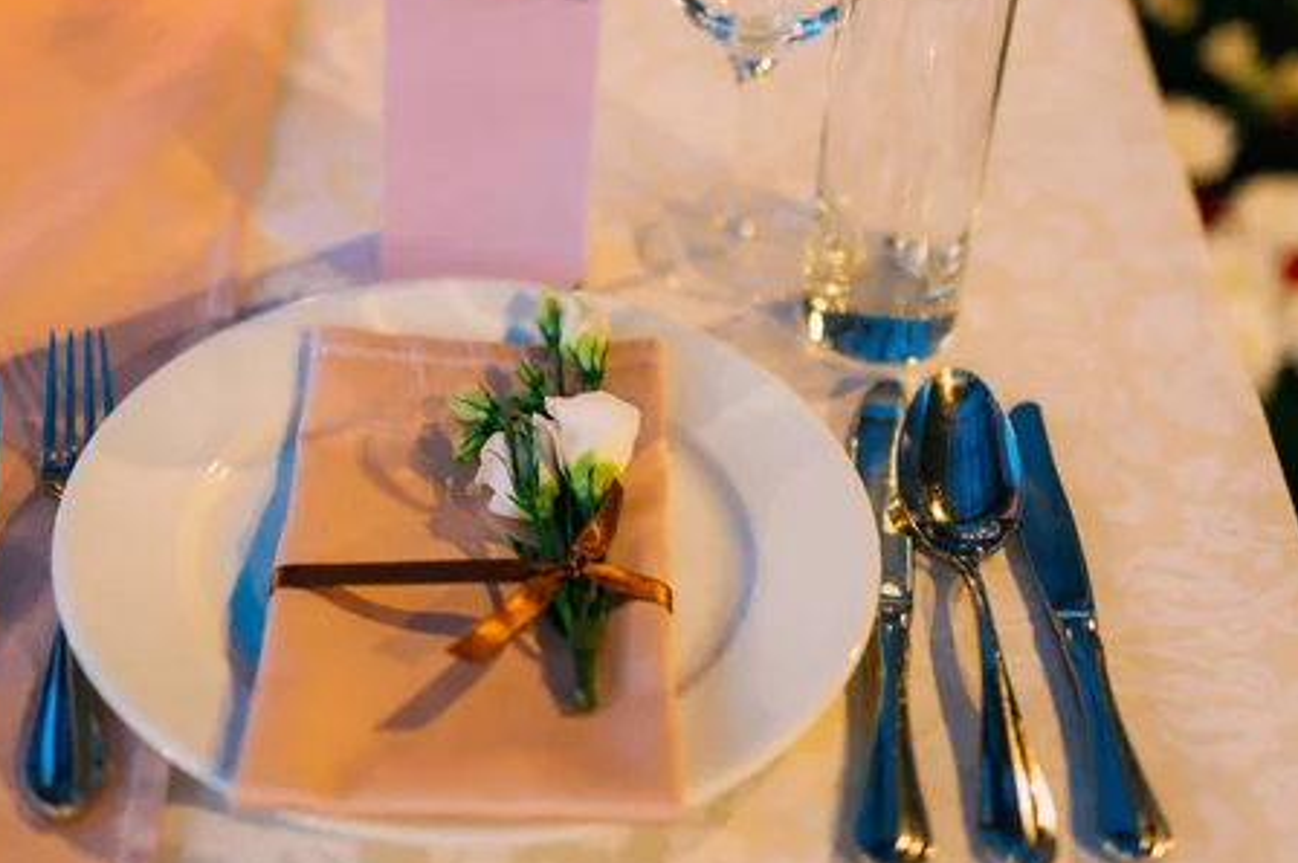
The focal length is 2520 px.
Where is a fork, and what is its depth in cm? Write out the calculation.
Pixel: (65, 684)
Opposite edges: (59, 818), (76, 337)
Size in pixels = √((76 - 59)² + (818 - 337)²) = 481 px
Real size ≈ 16.1 cm
Distance = focal length × real size / size in pixels = 2520 × 16.1 / 481 = 84.3 cm
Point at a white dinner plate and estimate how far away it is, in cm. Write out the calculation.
Pixel: (227, 508)
Opposite edges: (59, 525), (876, 554)
Size in pixels = √((876 - 59)² + (554 - 525)²) = 818 px
Real size ≈ 28.9 cm
Distance = focal length × real size / size in pixels = 2520 × 28.9 / 818 = 89.0 cm
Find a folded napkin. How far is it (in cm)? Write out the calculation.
Pixel: (389, 644)
Opposite edges: (378, 337), (499, 818)
Size in pixels = √((499 - 378)² + (818 - 337)²) = 496 px
Real size ≈ 16.4 cm
Distance = focal length × real size / size in pixels = 2520 × 16.4 / 496 = 83.3 cm
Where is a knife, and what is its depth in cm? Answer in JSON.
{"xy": [890, 728], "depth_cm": 84.7}
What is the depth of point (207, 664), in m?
0.844
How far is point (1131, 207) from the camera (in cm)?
112.5
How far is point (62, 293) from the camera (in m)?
1.053
